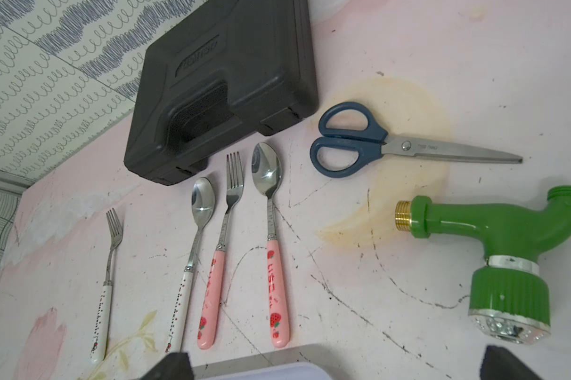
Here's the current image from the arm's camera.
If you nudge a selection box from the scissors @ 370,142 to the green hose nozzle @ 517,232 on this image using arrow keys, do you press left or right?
right
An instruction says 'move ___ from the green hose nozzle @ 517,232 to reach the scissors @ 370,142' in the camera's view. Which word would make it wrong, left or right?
right
